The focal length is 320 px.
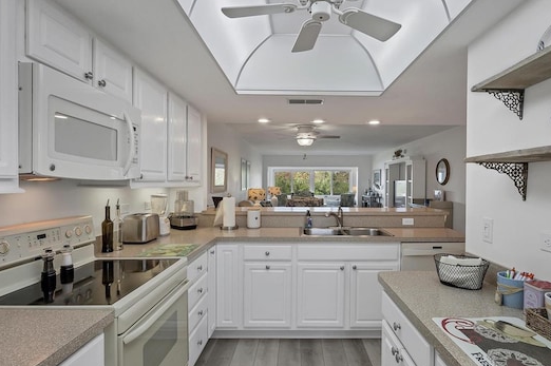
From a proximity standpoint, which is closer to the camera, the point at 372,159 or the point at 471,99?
the point at 471,99

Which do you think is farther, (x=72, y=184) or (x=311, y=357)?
(x=311, y=357)

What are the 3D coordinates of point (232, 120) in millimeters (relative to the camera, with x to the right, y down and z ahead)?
(-497, -739, 3921)

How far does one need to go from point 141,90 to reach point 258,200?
2.01 m

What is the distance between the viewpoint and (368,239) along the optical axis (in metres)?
2.62

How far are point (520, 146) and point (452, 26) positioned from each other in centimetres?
69

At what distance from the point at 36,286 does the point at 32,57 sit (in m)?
0.96

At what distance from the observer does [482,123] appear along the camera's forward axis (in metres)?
1.61

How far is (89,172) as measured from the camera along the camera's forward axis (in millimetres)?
1543

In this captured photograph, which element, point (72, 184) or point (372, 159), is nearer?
point (72, 184)

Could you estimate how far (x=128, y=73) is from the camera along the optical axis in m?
2.10

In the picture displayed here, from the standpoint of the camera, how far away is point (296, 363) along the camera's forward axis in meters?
2.39

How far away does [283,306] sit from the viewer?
8.95 feet

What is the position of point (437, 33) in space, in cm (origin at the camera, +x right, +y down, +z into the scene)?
(86, -79, 167)

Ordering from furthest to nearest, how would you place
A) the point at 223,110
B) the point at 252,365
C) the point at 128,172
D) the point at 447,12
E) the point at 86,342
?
1. the point at 223,110
2. the point at 252,365
3. the point at 128,172
4. the point at 447,12
5. the point at 86,342

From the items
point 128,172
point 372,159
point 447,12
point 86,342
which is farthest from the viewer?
point 372,159

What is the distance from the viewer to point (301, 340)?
2754 mm

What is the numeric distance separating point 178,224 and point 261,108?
1.38 meters

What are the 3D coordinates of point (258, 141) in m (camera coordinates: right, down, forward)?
(-0.40, -0.99, 7.90)

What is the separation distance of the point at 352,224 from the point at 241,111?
1634 millimetres

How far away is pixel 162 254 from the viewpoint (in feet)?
6.74

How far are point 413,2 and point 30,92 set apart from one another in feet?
6.47

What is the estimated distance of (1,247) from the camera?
1.40 meters
